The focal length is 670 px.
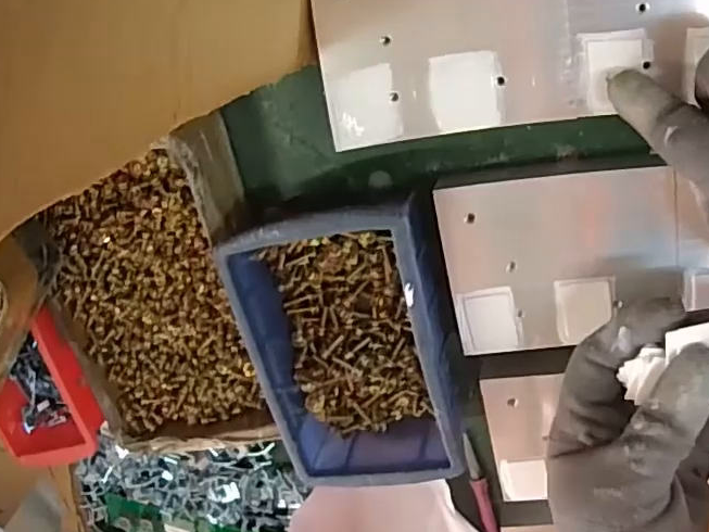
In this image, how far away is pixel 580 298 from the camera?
0.965 feet

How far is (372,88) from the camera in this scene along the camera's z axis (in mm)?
284

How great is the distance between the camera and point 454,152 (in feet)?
1.019

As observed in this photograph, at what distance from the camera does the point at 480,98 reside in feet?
0.891

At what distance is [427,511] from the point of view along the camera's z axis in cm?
40.8

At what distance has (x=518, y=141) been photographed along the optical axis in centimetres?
29.8

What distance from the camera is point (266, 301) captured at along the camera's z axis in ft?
1.104
